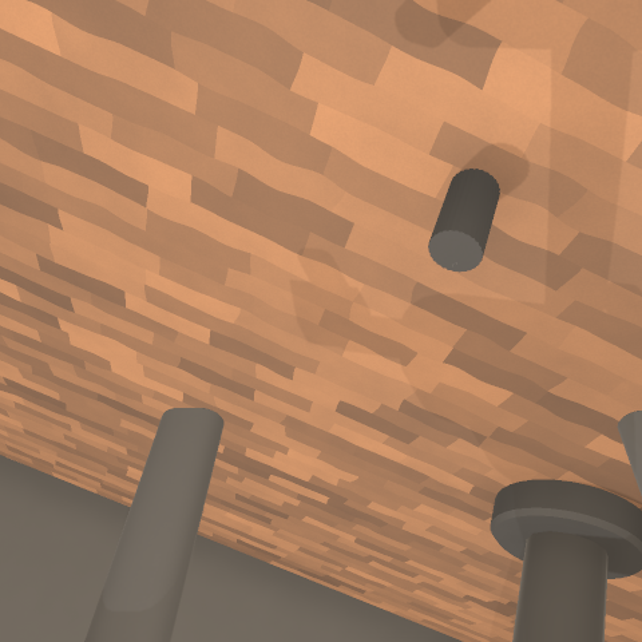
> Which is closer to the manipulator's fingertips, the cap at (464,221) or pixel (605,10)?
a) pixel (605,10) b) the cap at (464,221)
b
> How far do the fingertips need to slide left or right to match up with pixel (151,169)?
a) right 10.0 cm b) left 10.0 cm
b
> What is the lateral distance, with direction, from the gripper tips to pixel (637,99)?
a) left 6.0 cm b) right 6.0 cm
b
